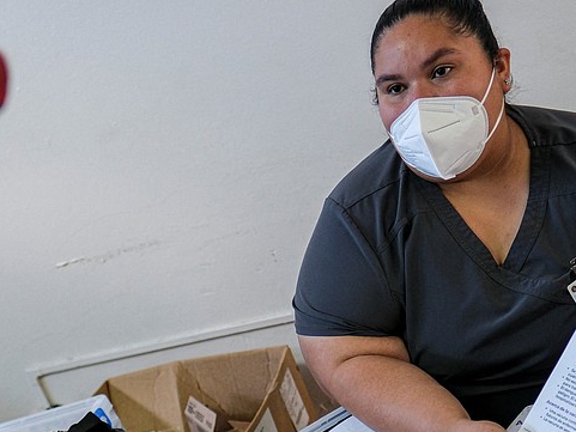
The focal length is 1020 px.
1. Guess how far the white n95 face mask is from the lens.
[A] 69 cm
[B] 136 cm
B
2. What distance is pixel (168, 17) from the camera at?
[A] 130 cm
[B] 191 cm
B
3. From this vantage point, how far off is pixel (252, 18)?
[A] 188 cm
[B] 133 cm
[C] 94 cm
A
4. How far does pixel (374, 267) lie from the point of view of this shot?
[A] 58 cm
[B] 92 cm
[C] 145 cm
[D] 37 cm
C
